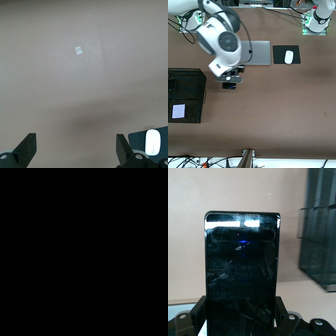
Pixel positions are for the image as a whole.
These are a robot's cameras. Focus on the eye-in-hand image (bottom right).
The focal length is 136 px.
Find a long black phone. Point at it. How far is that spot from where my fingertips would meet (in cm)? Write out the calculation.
Where the fingertips would meet: pixel (242, 301), depth ≈ 16.4 cm
Long black phone: pixel (241, 273), depth ≈ 13.7 cm
Ahead = object depth − fingertip depth = 13.7 − 16.4 = -2.7 cm
Right of the fingertips ≈ 0.1 cm
Down from the fingertips ≈ -3.9 cm
Distance = √(ahead² + right² + down²) = √((-2.7)² + 0.1² + (-3.9)²) = 4.7 cm
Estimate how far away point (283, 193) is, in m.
0.393
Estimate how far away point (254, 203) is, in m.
0.391
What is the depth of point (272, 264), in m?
0.137
